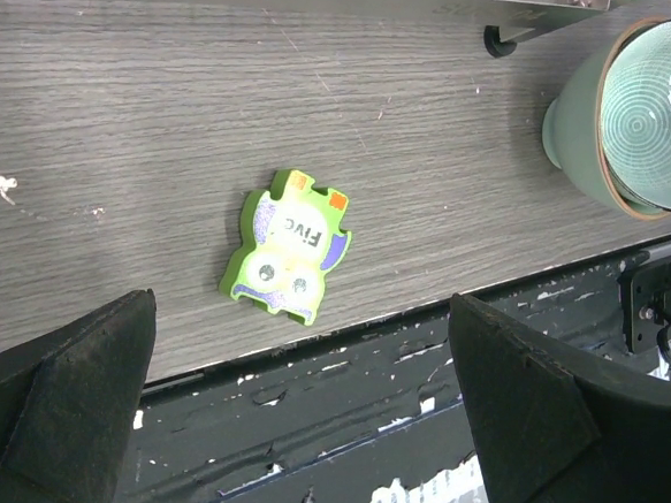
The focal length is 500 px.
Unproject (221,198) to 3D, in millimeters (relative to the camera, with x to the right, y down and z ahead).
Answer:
(-56, -26, 241)

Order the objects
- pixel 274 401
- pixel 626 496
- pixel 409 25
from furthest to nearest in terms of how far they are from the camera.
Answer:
1. pixel 409 25
2. pixel 274 401
3. pixel 626 496

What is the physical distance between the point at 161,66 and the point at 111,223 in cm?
7.5

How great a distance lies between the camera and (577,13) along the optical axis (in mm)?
256

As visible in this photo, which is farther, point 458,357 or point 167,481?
point 167,481

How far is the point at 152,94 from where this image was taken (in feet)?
0.722

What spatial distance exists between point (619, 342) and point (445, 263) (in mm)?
202

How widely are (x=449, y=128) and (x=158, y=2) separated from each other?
0.587 ft

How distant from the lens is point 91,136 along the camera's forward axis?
0.685 ft

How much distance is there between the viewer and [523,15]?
9.99 inches

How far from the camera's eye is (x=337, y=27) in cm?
26.4

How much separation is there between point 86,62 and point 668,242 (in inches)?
18.63

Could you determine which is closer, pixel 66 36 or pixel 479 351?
pixel 479 351

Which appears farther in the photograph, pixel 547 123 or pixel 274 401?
pixel 547 123

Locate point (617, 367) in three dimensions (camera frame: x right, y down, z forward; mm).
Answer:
(51, 21, 92)

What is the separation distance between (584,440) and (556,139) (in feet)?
0.944

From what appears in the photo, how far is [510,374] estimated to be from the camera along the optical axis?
10.7cm

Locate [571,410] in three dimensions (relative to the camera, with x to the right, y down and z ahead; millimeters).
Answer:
(38, 26, 83)

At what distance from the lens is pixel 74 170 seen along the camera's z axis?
0.207 m

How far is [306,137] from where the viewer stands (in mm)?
261

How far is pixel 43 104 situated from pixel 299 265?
0.133 meters

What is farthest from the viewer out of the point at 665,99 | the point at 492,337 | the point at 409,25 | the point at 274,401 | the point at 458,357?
the point at 665,99

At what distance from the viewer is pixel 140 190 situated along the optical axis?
0.727 ft
